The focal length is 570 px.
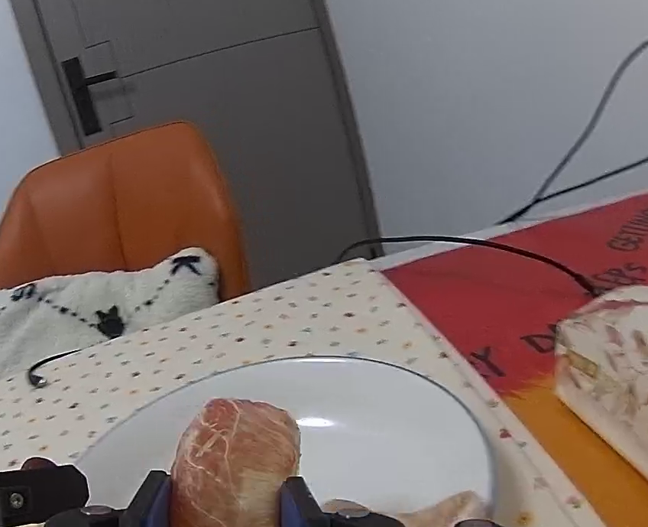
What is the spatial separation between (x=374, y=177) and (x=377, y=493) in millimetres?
1622

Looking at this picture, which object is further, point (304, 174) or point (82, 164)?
point (304, 174)

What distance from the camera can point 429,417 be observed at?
26.8 centimetres

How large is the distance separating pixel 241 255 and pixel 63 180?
1.249 feet

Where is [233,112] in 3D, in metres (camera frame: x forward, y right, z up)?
(1.699, -0.264, 0.469)

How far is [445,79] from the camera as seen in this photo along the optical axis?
122.8cm

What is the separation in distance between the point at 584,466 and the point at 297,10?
1691 millimetres

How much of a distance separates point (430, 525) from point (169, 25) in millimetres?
1671

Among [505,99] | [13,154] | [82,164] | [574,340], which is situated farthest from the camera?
[13,154]

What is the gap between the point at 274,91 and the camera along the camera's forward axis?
1725mm

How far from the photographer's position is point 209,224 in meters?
0.841

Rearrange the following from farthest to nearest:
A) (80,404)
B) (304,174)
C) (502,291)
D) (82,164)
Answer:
(304,174) > (82,164) > (502,291) > (80,404)

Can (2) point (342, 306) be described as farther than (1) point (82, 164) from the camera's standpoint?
No

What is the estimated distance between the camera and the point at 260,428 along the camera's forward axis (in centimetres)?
13.8

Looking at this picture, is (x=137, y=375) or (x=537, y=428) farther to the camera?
(x=137, y=375)

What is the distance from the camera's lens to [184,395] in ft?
1.045

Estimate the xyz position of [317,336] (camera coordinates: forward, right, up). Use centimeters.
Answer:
(44.0, -0.5, -5.6)

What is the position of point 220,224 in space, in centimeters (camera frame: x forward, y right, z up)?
(83.0, -15.0, 5.9)

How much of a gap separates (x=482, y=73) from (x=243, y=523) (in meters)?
1.118

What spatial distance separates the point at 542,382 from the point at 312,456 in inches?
5.91

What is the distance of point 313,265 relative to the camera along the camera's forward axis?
1.915m

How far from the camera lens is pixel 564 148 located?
3.055 ft

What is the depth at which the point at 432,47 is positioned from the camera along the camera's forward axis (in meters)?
1.220
